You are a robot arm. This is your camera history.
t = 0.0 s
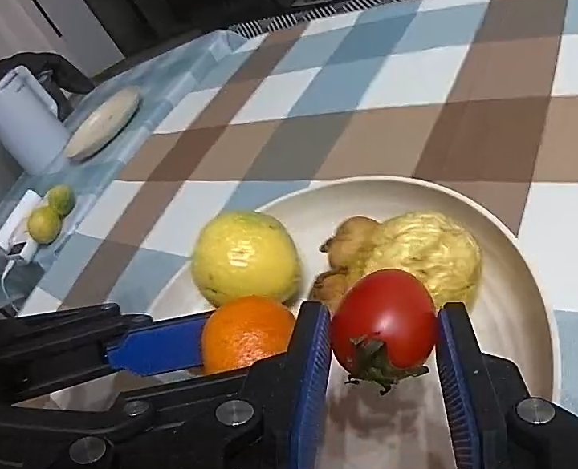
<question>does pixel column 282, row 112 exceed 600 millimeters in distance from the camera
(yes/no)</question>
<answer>no</answer>
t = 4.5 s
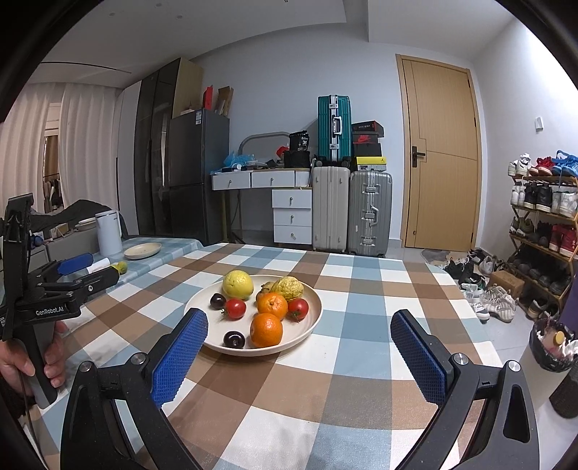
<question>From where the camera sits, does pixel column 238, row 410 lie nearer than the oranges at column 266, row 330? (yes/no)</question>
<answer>yes</answer>
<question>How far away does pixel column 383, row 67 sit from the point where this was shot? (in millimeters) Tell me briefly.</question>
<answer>Looks like 1705 millimeters.</answer>
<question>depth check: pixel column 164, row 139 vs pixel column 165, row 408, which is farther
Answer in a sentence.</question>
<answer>Pixel column 164, row 139, it's more distant.</answer>
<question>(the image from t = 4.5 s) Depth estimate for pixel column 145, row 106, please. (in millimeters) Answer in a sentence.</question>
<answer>Its depth is about 1969 millimeters.</answer>
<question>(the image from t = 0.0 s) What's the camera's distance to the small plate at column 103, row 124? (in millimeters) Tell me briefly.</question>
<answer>Approximately 910 millimeters.</answer>
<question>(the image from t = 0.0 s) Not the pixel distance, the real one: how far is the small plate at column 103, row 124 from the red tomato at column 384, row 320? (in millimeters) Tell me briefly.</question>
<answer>Best guess: 916 millimeters.</answer>
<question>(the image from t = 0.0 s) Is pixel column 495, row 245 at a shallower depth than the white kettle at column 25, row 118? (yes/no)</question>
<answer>yes</answer>
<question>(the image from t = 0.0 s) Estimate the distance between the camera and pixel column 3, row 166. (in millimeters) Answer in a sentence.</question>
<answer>It's 1187 millimeters away.</answer>
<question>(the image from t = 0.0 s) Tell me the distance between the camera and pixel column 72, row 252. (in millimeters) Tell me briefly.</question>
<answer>Approximately 429 millimeters.</answer>
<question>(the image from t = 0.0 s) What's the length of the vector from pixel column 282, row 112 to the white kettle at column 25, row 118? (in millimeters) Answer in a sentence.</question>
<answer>It's about 898 millimeters.</answer>
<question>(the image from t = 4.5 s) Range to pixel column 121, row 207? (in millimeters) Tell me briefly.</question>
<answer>About 2542 millimeters from the camera.</answer>
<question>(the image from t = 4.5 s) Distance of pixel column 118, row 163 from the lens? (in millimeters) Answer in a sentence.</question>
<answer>It's about 2341 millimeters away.</answer>
